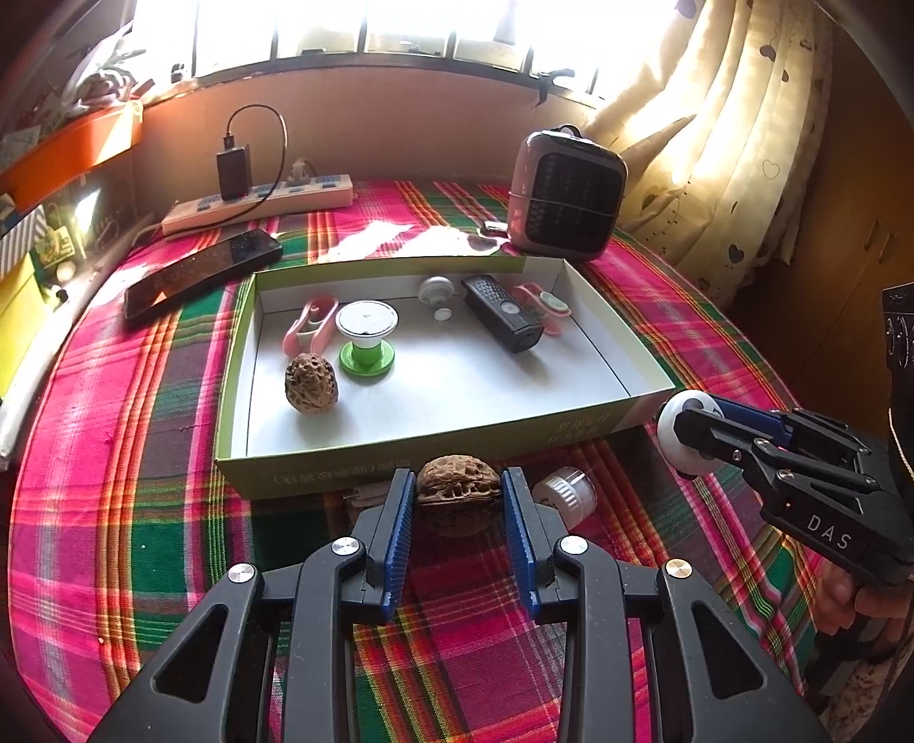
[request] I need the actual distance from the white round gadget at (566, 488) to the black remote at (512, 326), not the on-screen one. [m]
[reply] Roughly 0.110 m.
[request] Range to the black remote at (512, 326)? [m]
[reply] Roughly 0.214 m.
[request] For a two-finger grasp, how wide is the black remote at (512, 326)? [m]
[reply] Roughly 0.027 m.
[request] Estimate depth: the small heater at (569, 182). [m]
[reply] Roughly 0.281 m.
